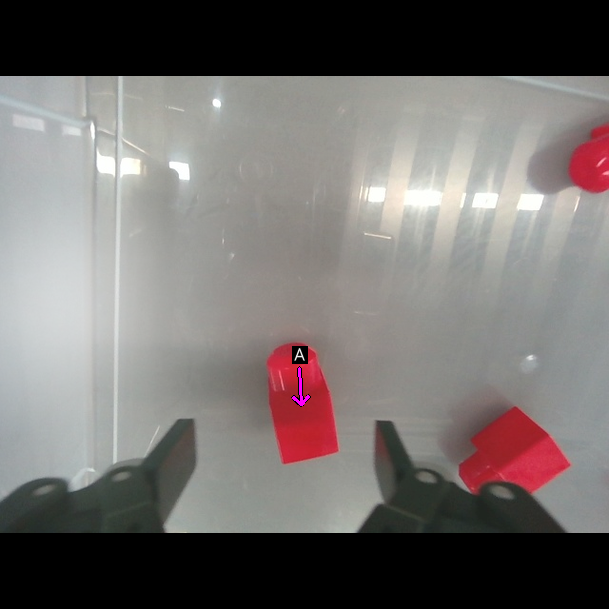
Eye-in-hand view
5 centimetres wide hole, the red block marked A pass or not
Yes.

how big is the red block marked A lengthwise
~6.1 centimetres.

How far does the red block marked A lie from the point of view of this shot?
~18.4 centimetres.

